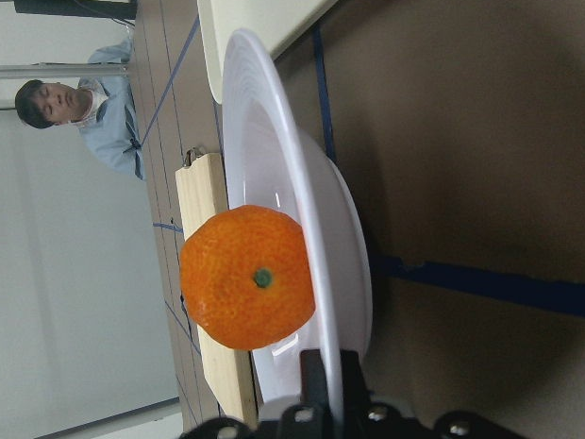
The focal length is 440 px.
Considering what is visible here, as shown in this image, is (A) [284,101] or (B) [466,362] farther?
(B) [466,362]

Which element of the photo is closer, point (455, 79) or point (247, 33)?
point (455, 79)

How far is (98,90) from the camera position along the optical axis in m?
1.787

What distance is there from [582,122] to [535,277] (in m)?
0.046

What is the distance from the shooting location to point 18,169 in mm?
2037

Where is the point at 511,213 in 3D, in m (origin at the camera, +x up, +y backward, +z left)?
(0.002, -0.134, -0.068)

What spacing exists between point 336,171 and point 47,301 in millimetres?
2271

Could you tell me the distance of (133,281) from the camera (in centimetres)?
223.8

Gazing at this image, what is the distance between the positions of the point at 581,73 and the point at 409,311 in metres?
0.116

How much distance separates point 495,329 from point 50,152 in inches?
91.23

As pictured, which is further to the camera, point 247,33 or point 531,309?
point 247,33

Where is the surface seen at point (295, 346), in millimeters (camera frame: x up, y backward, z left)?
(-70, -238, -2)

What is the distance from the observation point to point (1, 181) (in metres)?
2.011

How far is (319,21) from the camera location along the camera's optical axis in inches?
8.91

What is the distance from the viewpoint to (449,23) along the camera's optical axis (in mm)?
146

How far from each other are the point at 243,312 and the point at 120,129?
5.830 ft

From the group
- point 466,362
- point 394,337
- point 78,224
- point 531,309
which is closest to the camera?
point 531,309

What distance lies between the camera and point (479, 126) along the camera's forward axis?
14.1 centimetres

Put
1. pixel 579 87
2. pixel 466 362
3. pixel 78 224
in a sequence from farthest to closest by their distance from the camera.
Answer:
pixel 78 224 → pixel 466 362 → pixel 579 87

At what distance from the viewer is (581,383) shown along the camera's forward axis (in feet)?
0.392

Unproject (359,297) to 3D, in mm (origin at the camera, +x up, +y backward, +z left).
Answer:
(-31, -172, -27)

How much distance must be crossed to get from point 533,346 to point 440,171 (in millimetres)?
66

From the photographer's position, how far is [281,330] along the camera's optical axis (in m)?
0.169
